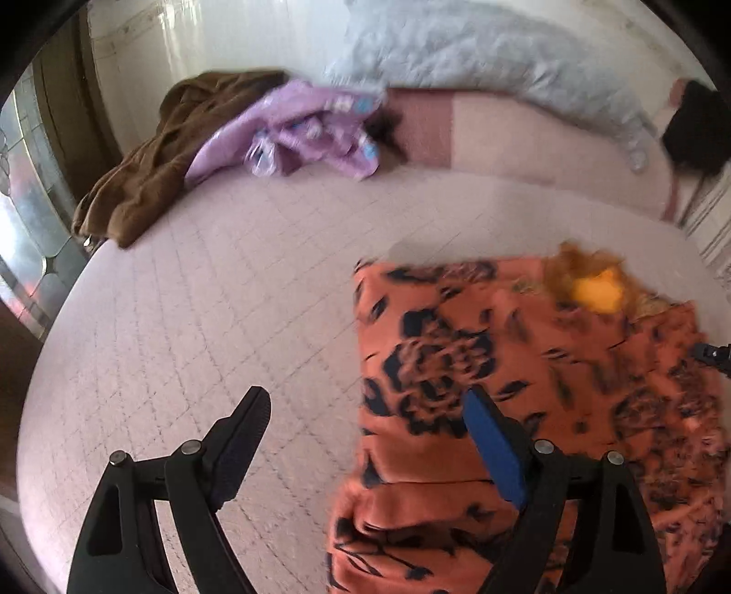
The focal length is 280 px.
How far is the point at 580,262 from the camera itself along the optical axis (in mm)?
221

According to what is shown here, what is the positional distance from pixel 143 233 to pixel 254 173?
0.19 metres

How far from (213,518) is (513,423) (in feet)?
0.30

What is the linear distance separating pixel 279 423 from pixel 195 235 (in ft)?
0.85

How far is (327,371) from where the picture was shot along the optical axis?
185mm

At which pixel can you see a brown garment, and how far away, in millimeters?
(151, 160), 294 millimeters

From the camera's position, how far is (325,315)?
21.3cm

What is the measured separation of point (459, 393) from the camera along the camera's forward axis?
14.6 cm

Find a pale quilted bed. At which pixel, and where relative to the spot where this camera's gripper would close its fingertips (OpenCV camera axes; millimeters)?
[206, 297], offset (-145, -49, 97)

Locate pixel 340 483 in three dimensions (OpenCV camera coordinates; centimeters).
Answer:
(-1.4, 9.8, 14.0)

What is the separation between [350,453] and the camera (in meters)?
0.15

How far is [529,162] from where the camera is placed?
0.37 m

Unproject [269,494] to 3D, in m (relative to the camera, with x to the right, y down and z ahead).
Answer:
(-0.056, 0.107, 0.134)

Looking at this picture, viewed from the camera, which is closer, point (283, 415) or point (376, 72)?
point (283, 415)

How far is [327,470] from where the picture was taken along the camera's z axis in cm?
14.4

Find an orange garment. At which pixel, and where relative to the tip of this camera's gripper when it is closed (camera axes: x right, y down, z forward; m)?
(526, 366), offset (0.099, -0.002, 0.018)

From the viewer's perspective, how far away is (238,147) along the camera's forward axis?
31.4 cm

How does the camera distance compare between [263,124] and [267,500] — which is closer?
[267,500]

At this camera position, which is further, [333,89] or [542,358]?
[333,89]

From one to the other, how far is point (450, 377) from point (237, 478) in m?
0.12

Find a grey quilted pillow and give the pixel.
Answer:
[503, 60]
